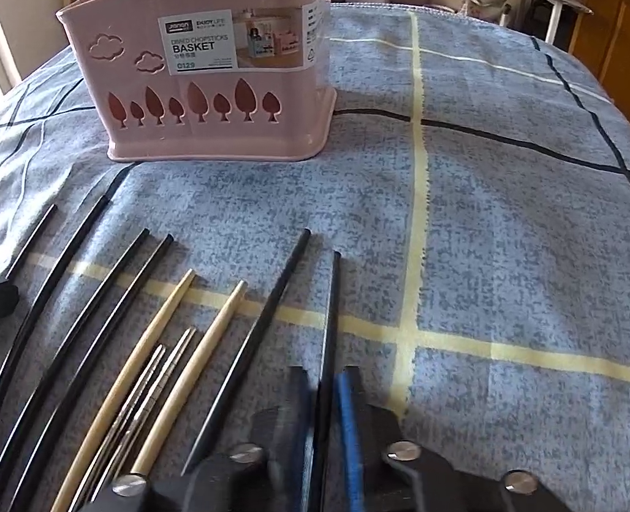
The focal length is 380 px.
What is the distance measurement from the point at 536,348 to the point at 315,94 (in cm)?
16.3

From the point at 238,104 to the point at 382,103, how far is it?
103 millimetres

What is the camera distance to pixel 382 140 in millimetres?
211

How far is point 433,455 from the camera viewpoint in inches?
2.83

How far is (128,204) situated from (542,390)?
0.213 meters

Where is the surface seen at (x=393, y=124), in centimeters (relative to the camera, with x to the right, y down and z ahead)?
(4.8, -8.3, 22.3)

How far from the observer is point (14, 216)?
0.190 metres

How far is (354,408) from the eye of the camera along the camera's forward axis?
9.4 cm

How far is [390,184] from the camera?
0.605 feet

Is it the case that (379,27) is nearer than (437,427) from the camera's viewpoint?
No

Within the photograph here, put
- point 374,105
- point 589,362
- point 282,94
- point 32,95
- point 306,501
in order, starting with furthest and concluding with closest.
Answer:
point 32,95
point 374,105
point 282,94
point 589,362
point 306,501

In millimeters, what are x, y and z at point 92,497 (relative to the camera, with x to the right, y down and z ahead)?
(-80, 83, 95)

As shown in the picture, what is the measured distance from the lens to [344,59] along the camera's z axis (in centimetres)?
29.4

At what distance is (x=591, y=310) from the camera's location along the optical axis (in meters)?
0.134

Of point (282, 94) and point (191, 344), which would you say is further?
point (282, 94)

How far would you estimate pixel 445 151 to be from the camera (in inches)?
7.98

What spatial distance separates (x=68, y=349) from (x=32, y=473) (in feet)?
0.187
